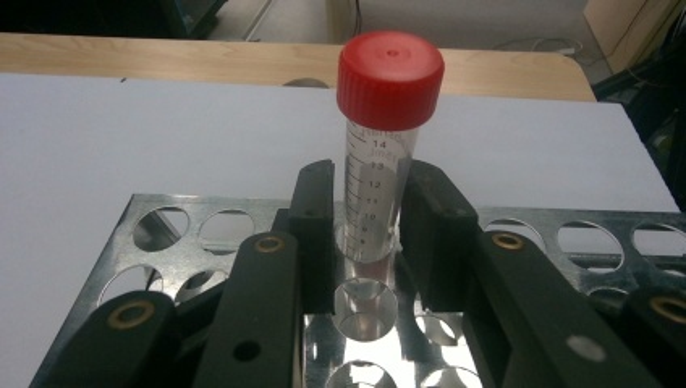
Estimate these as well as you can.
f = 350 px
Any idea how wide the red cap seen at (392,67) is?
Around 1.7 cm across.

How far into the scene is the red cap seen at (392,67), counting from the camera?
Somewhere near 5.9 cm.

